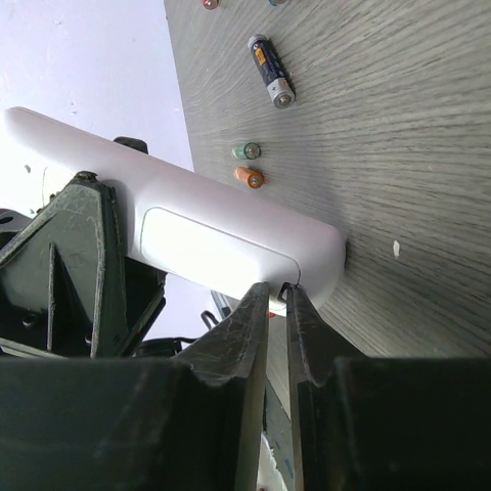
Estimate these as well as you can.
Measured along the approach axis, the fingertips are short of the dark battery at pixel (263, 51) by 100 millimetres.
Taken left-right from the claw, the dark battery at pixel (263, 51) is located 7 millimetres to the left.
